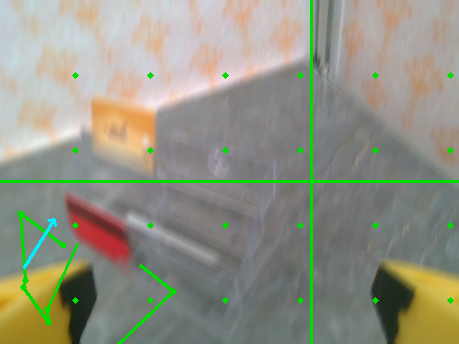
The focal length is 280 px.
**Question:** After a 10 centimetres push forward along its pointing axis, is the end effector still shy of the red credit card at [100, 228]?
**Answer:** yes

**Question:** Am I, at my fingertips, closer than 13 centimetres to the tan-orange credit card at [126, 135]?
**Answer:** no

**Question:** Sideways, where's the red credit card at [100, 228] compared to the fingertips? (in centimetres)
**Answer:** left: 12.3 centimetres

